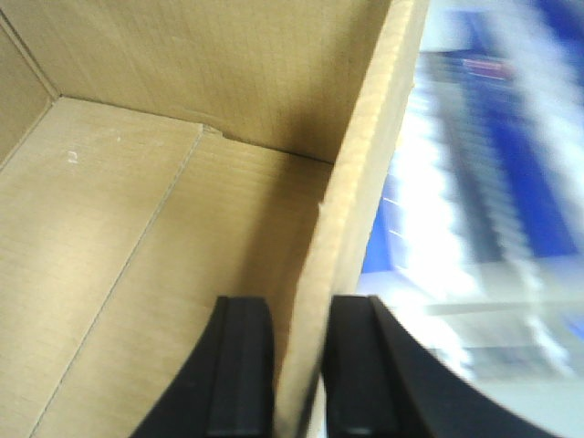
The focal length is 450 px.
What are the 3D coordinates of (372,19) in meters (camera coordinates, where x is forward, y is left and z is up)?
(0.222, -0.039, 0.090)

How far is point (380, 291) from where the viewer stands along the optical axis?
0.334 metres

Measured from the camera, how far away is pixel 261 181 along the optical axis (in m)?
0.338

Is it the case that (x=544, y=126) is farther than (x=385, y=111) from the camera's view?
Yes

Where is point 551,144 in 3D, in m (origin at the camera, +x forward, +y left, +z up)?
(0.436, -0.249, 0.057)

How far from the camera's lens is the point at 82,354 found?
0.929 ft

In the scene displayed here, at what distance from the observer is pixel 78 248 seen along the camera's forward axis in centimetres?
32.4

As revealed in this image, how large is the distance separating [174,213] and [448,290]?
0.212 meters

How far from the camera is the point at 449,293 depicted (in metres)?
0.342

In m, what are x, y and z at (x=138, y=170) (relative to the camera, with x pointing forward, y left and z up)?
(0.339, 0.115, 0.025)

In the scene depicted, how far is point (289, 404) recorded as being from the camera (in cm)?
8.9

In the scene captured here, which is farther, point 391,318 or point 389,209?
point 389,209

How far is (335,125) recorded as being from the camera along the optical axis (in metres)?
0.315

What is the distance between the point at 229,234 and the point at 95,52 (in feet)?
0.551

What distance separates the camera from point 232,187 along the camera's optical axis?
33.8 cm

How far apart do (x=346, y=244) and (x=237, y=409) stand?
0.053 metres

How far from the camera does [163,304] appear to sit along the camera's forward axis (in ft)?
0.963

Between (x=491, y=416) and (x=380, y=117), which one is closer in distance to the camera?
(x=491, y=416)

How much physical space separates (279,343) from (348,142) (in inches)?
8.21

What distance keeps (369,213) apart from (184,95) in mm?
229

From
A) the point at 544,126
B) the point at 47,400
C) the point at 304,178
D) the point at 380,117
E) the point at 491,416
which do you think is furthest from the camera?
the point at 544,126

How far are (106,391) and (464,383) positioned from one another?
0.826ft

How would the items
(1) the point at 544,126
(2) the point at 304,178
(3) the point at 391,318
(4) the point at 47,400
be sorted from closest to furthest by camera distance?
(3) the point at 391,318, (4) the point at 47,400, (2) the point at 304,178, (1) the point at 544,126
